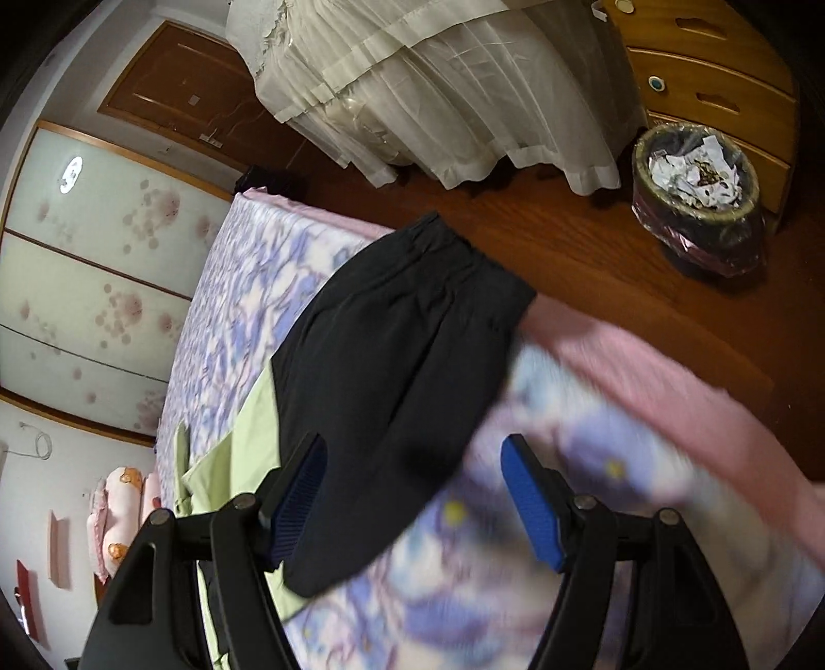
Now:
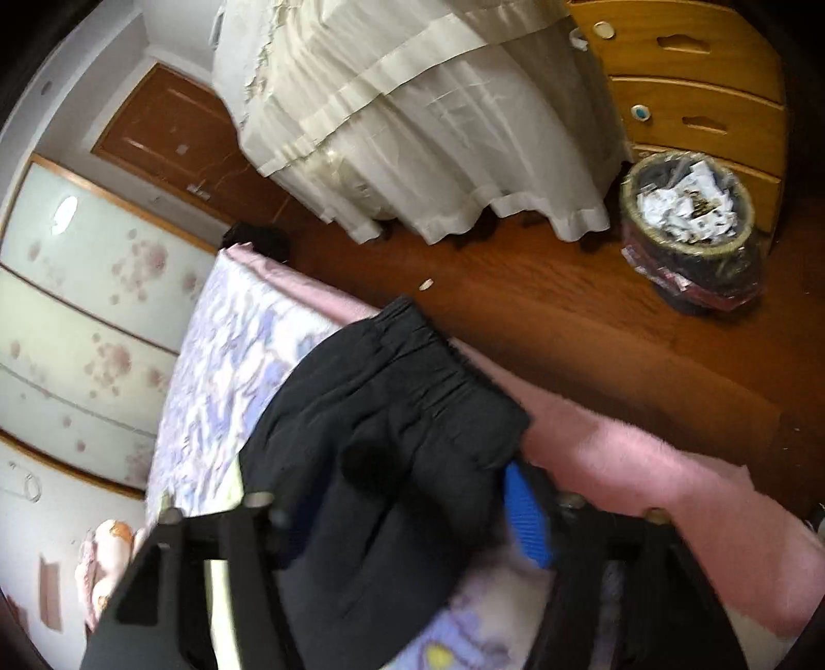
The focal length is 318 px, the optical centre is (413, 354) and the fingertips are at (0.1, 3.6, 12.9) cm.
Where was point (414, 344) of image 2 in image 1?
[440, 243]
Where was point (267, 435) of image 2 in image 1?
[307, 328]
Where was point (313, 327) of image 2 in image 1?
[348, 241]
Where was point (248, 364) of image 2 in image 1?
[281, 282]
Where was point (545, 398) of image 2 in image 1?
[550, 302]
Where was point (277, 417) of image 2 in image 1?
[317, 312]
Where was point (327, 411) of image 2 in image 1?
[364, 298]
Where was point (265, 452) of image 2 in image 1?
[305, 342]
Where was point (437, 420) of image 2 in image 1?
[459, 296]
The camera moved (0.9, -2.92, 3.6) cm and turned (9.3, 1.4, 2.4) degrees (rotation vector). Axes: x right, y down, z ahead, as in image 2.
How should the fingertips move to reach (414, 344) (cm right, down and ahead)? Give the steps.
Match in image 1: (440, 243)
Lens distortion: too large to triangulate
Depth by eye ≈ 13.4 cm
Right of the camera = (x − centre x) × depth / focal length = (414 − 413) × 13.4 / 318 = 0.0 cm
Down from the camera = (y − centre y) × depth / focal length = (344 − 354) × 13.4 / 318 = -0.4 cm
From the fingertips = (right, down, depth) − fingertips = (0.0, -0.4, 13.4) − (0.1, 3.6, 12.9) = (-0.1, -4.0, 0.5) cm
Between the fingers? no
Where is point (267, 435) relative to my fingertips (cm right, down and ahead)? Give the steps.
Match in image 1: (307, 328)
Lens distortion: too large to triangulate
Depth by eye ≈ 16.9 cm
Right of the camera ≈ -8.6 cm
Down from the camera ≈ 4.8 cm
From the fingertips = (right, down, depth) − fingertips = (-8.6, 4.8, 16.9) − (0.1, 3.6, 12.9) = (-8.7, 1.2, 4.0) cm
Between the fingers? no
